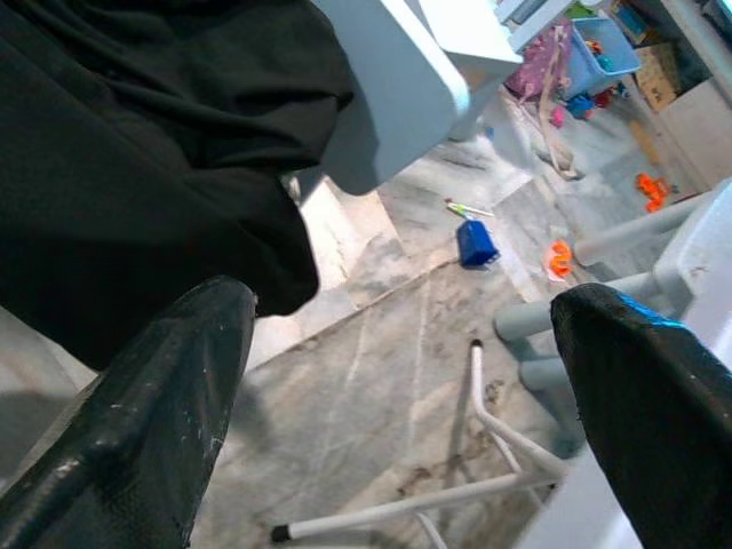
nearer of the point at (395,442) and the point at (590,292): point at (590,292)
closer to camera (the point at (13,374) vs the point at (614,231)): point at (13,374)
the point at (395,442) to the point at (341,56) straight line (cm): 83.6
